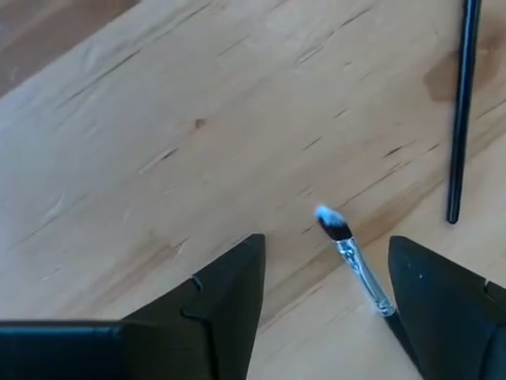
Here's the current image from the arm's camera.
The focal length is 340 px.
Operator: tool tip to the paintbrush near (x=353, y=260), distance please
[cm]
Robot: 1.8
